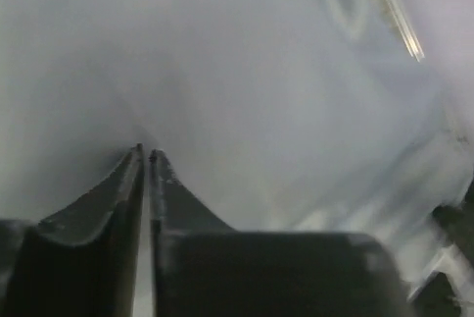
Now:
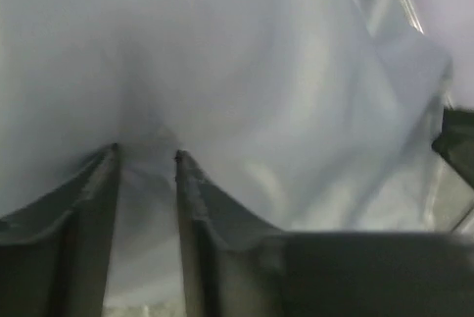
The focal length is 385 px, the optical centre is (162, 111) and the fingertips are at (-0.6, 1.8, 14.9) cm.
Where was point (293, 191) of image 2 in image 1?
[288, 200]
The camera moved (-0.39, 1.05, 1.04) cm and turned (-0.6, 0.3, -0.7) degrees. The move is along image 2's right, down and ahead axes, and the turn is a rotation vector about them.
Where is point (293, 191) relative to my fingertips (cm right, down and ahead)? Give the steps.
Same point in image 1: (288, 200)
Lens distortion: small
With the camera's turn undone = (288, 200) rotated by (0.6, -0.3, 0.7) degrees = (284, 197)
Disparity in x = 284 - 293 = -9 px, too small to triangulate
Estimated depth ~ 18.2 cm
Right of the camera = (x - centre x) * depth / focal length = (293 - 162) * 18.2 / 385 = 6.2 cm
Down from the camera = (y - centre y) * depth / focal length = (191 - 111) * 18.2 / 385 = 3.8 cm
Offset = (right, down, depth) - fingertips = (6.2, 3.8, 18.2) - (-0.6, 1.8, 14.9) = (6.8, 2.0, 3.3) cm
Between the fingers? no
